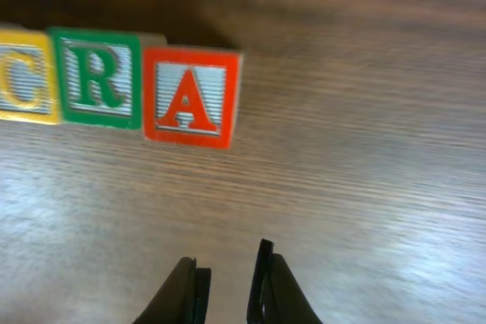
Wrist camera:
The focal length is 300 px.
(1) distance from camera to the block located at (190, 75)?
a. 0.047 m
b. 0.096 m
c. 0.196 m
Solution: b.
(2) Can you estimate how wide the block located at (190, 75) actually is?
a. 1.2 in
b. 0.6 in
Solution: a.
